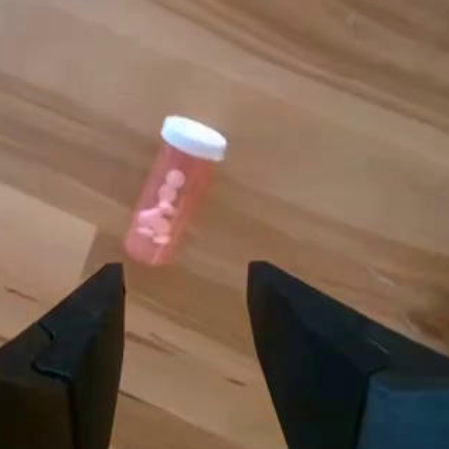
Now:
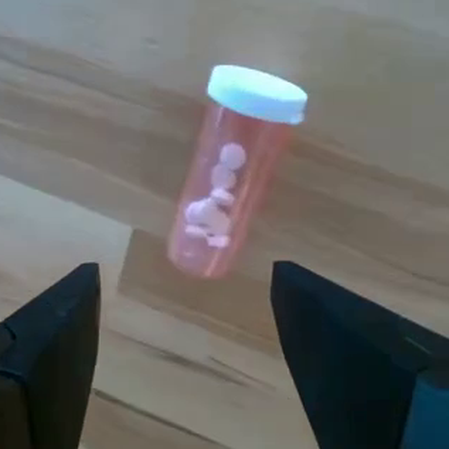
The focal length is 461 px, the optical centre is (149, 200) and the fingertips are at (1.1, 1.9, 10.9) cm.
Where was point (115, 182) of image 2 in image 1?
[87, 191]
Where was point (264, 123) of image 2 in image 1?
[197, 159]
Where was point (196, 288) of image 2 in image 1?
[142, 274]
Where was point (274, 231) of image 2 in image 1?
[201, 235]
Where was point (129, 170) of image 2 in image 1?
[99, 184]
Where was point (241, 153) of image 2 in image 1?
[182, 178]
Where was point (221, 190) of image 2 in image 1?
[166, 203]
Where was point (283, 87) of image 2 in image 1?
[212, 135]
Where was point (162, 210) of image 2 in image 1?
[121, 215]
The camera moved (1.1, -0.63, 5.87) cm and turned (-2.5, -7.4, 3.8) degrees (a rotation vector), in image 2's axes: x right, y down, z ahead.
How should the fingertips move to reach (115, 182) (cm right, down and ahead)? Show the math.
In image 1: (87, 191)
Lens distortion: small
Without the rotation = (87, 191) rotated by (2.5, 7.4, -3.8) degrees = (146, 173)
Shift in x = 146 − 115 = 31 px
Pixels from centre = 146 − 149 = -3 px
Depth = (focal length × move right − pixels from centre × move ahead) ÷ shift = (461 × 1.1 − (-3) × 5.87) ÷ 31 = (507.1 − (-17.61)) ÷ 31 = 524.71 ÷ 31 = 16.9 cm
Right of the camera = (x − centre x) × depth ÷ focal length = (115 − 149) × 16.9 ÷ 461 = -1.2 cm
Down from the camera = (y − centre y) × depth ÷ focal length = (182 − 200) × 16.9 ÷ 461 = -0.7 cm
Offset = (right, down, depth) − fingertips = (-1.2, -0.7, 16.9) − (1.1, 1.9, 10.9) = (-2.3, -2.6, 6.0) cm
Between the fingers? no
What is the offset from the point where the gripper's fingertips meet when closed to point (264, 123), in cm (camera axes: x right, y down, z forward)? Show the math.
In image 1: (197, 159)
Lens distortion: small
Without the rotation = (197, 159) rotated by (2.5, 7.4, -3.8) degrees = (255, 132)
Shift in x = 255 − 264 = -9 px, too small to triangulate
Estimated depth ≈ 14.0 cm
Right of the camera = (x − centre x) × depth ÷ focal length = (264 − 149) × 14.0 ÷ 461 = 3.5 cm
Down from the camera = (y − centre y) × depth ÷ focal length = (123 − 200) × 14.0 ÷ 461 = -2.3 cm
Offset = (right, down, depth) − fingertips = (3.5, -2.3, 14.0) − (1.1, 1.9, 10.9) = (2.4, -4.2, 3.1) cm
Between the fingers? no
